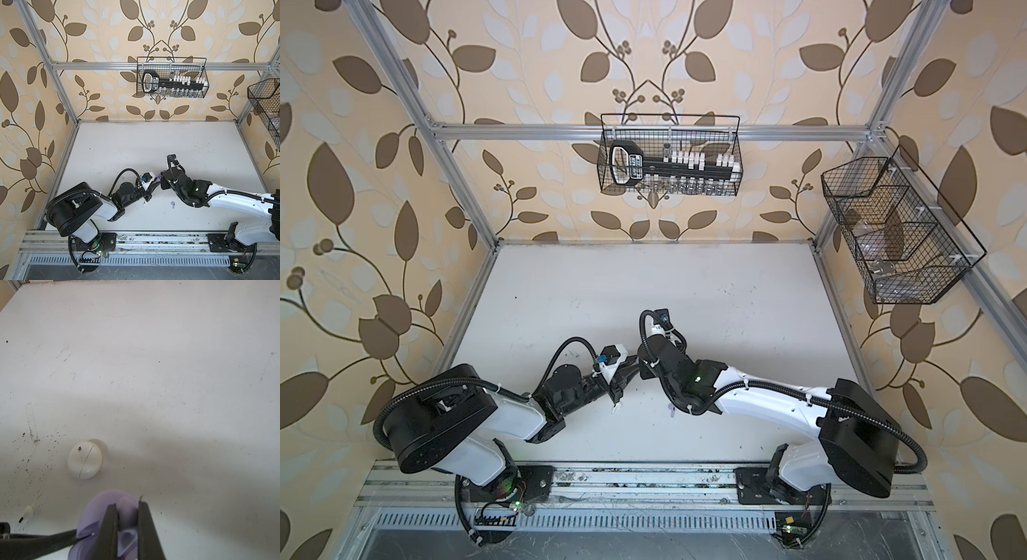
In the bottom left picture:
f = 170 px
Query: Depth reading at the lavender earbud at (125,518)? I need it in cm.
Result: 9.5 centimeters
Query: distance camera the table at (221,372)
I need it in cm.
Result: 28.4 centimeters
Query: How far is it from the white earbud at (27,514) over to the closed white case at (85,460)? I need it in cm.
Result: 10.5 centimeters
Query: camera to the open lavender case at (95,512) longer than camera to the point at (218,523)? Return a boolean.
Result: false
Query: Tell me if the white earbud at (27,514) is beyond 10 centimeters from the camera. Return a boolean.
Result: true
Query: I'm wondering how far the table at (221,372) is from the point at (119,388). I need it in cm.
Result: 16.5 centimeters
Query: The closed white case at (85,460) is how far from the camera? I need it in cm.
Result: 23.5 centimeters
Query: The point at (119,388) farther than the point at (133,540) by? I need it in cm.
Result: 20.0 centimeters
